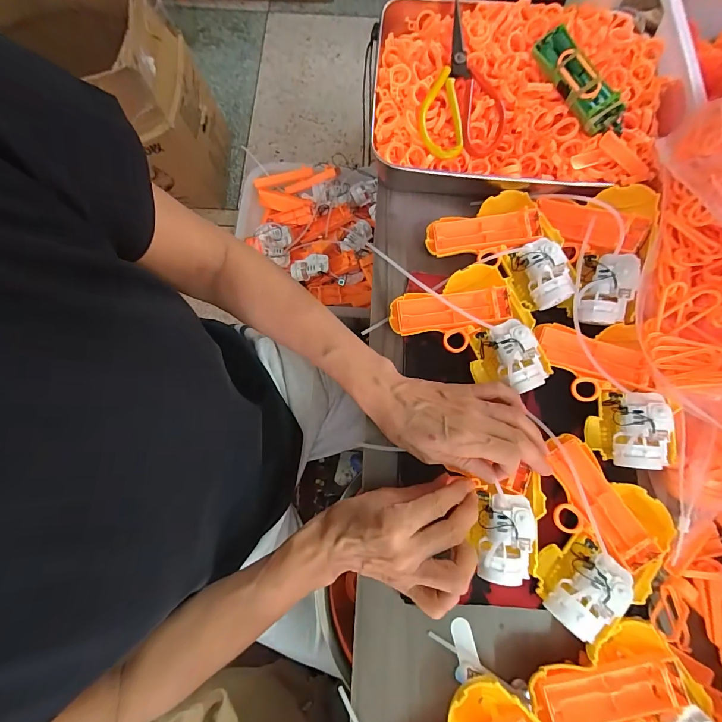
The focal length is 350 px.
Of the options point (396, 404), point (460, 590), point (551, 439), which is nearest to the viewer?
point (460, 590)

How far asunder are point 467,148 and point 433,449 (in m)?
0.31

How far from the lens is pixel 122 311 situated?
200mm

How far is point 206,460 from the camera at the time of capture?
0.25m

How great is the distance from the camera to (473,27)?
38.2 centimetres

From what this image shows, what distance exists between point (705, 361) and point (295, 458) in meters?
0.40

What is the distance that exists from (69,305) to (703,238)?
1.539ft

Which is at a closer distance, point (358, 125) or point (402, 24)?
point (402, 24)

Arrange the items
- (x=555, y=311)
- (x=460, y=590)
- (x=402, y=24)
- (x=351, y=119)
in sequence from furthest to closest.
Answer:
(x=351, y=119) → (x=402, y=24) → (x=555, y=311) → (x=460, y=590)

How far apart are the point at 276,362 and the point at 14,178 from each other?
323mm

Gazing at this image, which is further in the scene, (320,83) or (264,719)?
(320,83)

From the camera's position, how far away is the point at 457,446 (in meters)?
0.28

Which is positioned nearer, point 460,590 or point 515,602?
point 460,590

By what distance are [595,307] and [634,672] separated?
12.31 inches

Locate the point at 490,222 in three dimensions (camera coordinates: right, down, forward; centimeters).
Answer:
(14.1, -15.1, 38.2)

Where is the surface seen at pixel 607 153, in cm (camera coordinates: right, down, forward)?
(25.0, -21.0, 35.7)

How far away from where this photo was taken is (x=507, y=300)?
0.35 metres

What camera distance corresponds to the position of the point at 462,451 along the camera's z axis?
0.28 meters

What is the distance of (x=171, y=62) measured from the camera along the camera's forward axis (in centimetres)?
91.5

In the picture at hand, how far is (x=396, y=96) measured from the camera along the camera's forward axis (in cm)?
37.8

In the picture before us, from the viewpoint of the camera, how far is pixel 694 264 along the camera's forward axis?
0.31m

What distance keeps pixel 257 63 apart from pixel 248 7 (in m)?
0.27

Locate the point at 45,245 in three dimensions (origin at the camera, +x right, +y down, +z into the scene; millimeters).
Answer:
(-147, -54, 164)
